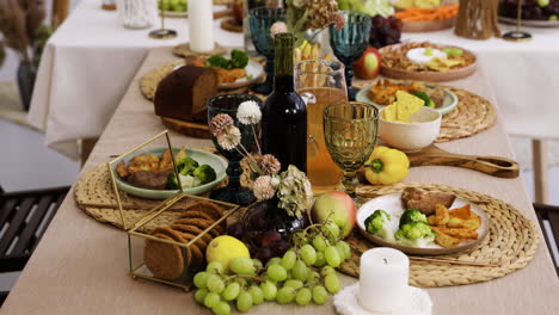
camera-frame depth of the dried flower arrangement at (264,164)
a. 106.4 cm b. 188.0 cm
b. 188.0 cm

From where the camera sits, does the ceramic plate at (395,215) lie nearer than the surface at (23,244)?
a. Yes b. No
a. Yes

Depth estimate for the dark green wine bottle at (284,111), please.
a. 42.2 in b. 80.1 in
b. 80.1 in

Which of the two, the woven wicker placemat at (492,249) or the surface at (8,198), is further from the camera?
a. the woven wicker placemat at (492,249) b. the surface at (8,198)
b. the surface at (8,198)

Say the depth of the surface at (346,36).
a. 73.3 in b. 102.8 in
b. 102.8 in

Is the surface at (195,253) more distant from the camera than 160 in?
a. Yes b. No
b. No

